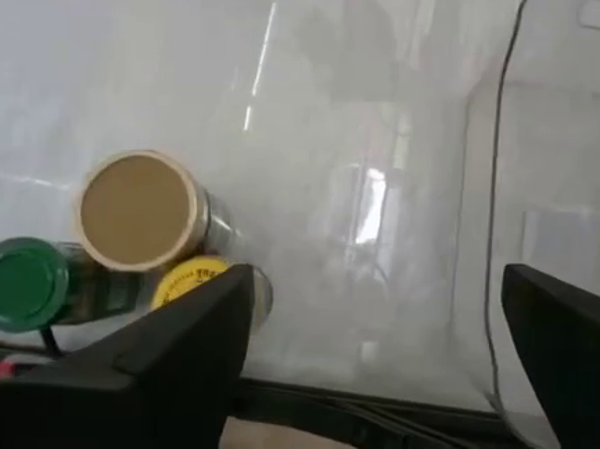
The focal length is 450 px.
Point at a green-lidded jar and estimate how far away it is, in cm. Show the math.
Position in the image: (40, 287)
Opposite edges: (50, 243), (60, 323)
Apparent size = √((60 − 50)² + (323 − 243)²) = 81 px
True size ≈ 3.9 cm
Distance from the camera = focal length × true size / apparent size = 450 × 3.9 / 81 = 21.7 cm
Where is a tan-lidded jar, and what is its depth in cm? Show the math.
Position in the image: (151, 218)
Opposite edges: (131, 151), (164, 267)
Apparent size = √((164 − 131)² + (267 − 151)²) = 121 px
True size ≈ 5.9 cm
Distance from the camera = focal length × true size / apparent size = 450 × 5.9 / 121 = 21.9 cm
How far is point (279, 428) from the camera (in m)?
0.292
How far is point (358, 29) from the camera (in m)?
0.354
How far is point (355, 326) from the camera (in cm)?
32.3
